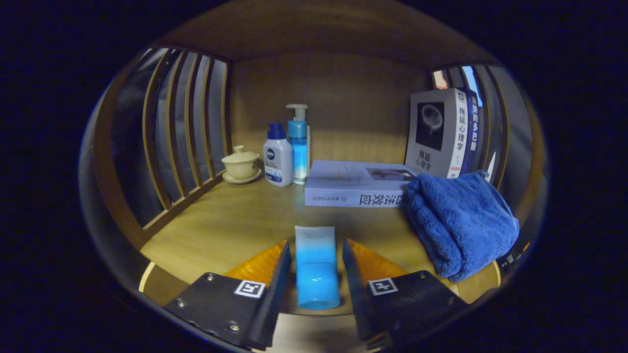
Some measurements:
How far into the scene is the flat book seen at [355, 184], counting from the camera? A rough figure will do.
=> 25 cm
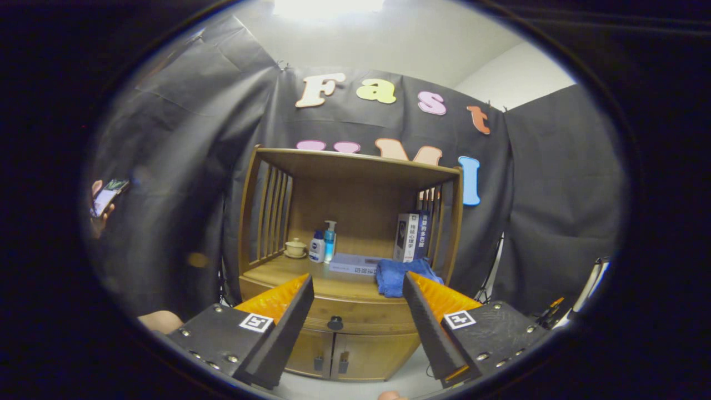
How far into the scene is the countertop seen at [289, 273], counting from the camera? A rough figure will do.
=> 47 cm
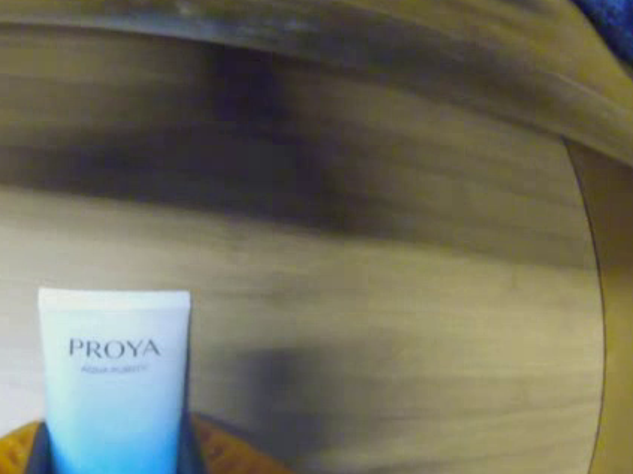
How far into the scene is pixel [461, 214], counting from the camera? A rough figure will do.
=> 23 cm
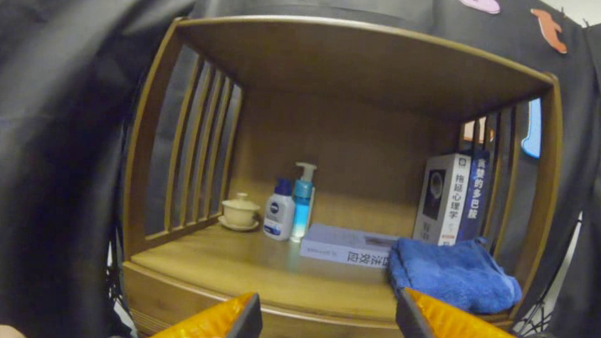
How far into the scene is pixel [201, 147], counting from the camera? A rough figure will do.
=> 50 cm
